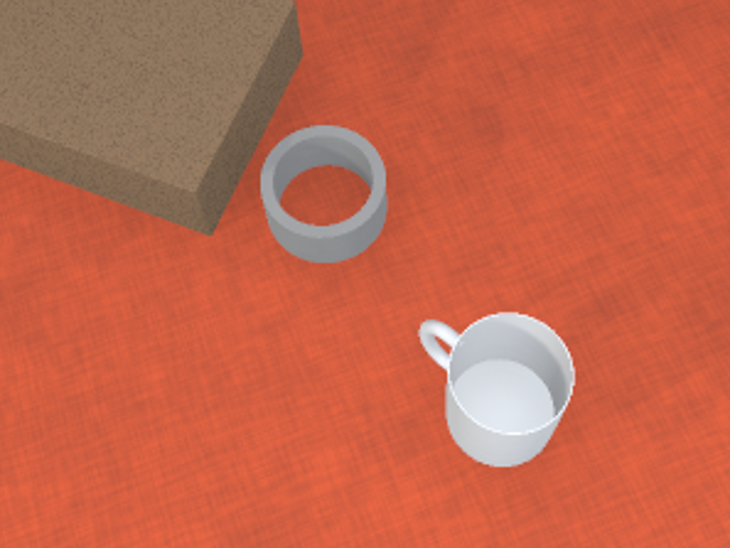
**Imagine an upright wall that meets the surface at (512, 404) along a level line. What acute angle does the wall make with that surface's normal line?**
0 degrees

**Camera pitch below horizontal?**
68 degrees

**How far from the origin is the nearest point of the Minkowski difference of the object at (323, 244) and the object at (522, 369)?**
0.091 m

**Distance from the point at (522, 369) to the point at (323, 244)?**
0.172 m

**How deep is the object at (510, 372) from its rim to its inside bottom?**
0.090 m

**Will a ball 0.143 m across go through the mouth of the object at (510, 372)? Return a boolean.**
False

